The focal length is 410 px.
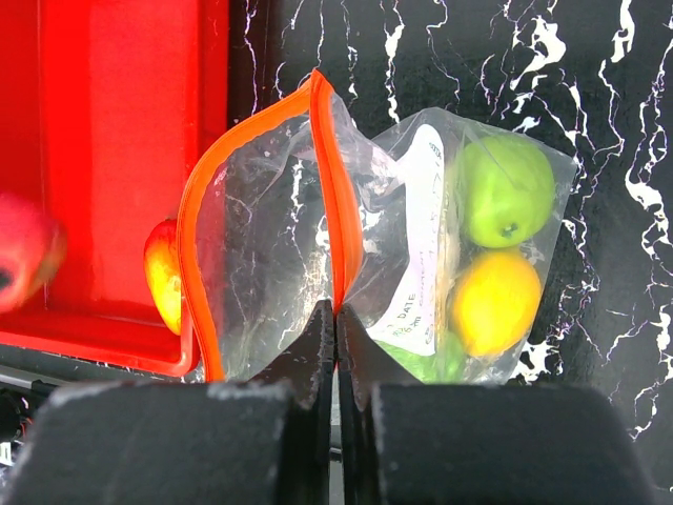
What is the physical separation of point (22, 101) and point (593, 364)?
64.2 centimetres

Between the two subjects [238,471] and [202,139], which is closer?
[238,471]

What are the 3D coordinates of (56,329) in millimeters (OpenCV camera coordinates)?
(-306, 78, 438)

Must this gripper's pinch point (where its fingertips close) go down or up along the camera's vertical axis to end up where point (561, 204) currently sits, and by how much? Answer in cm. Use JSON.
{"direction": "up", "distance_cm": 6.2}

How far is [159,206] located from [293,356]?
0.41 m

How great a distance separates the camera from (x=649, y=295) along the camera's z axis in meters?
0.32

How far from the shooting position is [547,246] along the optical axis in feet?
1.10

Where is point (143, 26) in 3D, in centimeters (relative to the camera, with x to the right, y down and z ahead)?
(-21.4, -24.9, 44.1)

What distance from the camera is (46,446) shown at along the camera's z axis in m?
0.03

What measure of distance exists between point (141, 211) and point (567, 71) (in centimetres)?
43.4

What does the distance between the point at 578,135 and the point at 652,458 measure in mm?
265

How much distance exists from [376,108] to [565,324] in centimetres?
24.6

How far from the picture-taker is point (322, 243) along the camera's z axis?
1.297 ft

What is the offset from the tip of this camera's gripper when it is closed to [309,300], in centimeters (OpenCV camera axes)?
(-2.8, 2.3, 25.4)

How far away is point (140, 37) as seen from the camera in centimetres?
44.3

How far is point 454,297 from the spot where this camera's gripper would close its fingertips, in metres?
0.18

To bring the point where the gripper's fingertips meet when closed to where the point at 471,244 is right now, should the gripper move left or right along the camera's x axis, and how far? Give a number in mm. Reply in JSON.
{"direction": "right", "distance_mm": 102}

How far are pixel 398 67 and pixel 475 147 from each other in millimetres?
104

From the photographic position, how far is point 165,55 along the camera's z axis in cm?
43.4

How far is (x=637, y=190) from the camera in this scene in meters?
0.32

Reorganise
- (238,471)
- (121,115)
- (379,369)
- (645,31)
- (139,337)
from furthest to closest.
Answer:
(121,115)
(139,337)
(645,31)
(379,369)
(238,471)

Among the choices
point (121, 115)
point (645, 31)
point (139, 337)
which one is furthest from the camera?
point (121, 115)

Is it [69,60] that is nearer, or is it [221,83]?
[221,83]

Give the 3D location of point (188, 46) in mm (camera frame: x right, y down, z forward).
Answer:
(-126, -174, 338)

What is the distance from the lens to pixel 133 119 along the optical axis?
1.485 ft

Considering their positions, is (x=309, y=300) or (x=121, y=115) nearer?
(x=309, y=300)

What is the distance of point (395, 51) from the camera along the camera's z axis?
36.2cm
